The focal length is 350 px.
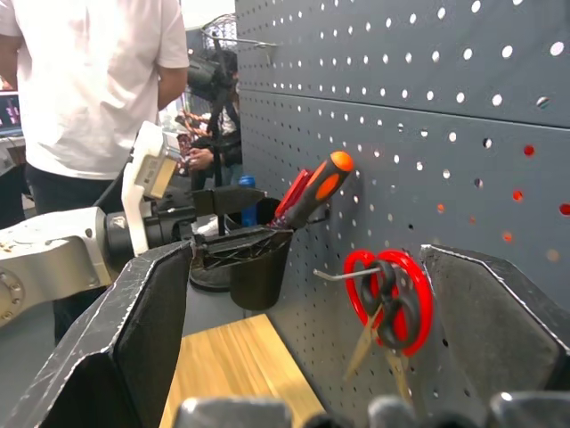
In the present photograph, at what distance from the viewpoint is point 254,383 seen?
0.49 meters

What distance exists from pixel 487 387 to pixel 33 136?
1.11 meters

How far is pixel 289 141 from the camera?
17.71 inches

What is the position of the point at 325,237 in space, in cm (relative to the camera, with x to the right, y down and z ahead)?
(4.9, 2.6, 39.3)

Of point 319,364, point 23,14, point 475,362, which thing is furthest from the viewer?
point 23,14

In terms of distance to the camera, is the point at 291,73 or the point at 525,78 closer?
the point at 525,78

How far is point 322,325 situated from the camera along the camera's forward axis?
43.8 cm

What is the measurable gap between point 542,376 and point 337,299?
33.4 cm

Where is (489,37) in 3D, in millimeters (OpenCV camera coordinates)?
(109, -93, 184)

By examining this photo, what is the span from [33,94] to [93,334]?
1.08 meters

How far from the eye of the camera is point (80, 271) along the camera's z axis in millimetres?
258

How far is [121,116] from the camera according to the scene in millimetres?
922

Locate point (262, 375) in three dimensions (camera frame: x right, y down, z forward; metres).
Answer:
(-0.029, 0.235, 0.508)

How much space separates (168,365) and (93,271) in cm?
22.3

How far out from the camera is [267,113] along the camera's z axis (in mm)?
501

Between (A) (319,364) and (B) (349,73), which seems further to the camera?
(A) (319,364)

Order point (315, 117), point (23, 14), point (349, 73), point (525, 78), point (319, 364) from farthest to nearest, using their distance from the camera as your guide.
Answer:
point (23, 14), point (319, 364), point (315, 117), point (349, 73), point (525, 78)

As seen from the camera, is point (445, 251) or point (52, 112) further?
point (52, 112)

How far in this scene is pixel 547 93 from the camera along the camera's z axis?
16.4 centimetres

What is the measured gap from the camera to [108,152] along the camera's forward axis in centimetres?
92.9

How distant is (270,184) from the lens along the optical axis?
0.54 m
